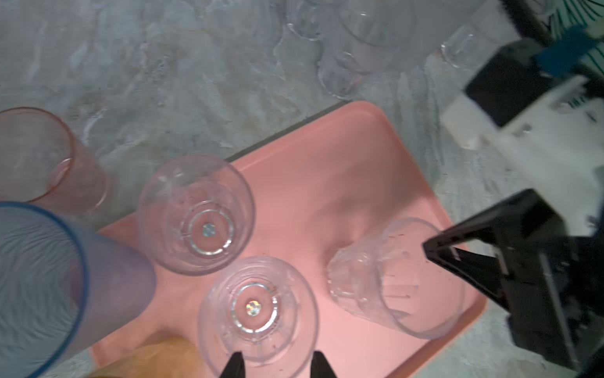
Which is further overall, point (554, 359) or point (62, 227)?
point (554, 359)

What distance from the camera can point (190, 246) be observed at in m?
0.257

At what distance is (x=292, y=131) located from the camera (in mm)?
324

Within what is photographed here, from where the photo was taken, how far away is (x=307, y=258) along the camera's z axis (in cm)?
28.1

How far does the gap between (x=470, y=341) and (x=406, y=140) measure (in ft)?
0.750

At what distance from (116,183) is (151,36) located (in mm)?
174

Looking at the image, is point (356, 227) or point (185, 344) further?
point (356, 227)

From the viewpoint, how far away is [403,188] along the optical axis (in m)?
0.331

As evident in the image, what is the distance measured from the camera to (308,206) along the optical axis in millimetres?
297

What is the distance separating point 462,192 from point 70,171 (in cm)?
41.1

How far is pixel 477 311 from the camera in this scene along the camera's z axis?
0.300 meters

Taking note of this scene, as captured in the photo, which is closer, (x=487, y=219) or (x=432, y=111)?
(x=487, y=219)

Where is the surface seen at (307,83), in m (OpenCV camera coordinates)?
(0.005, -0.122, 0.347)

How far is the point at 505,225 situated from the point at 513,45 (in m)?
0.085

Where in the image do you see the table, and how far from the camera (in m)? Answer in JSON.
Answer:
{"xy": [151, 52], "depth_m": 0.310}

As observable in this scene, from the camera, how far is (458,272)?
0.207m

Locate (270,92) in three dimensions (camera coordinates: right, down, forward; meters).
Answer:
(-0.041, -0.109, 0.331)

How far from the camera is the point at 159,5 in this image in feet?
1.082

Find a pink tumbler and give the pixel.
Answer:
[25, 158]
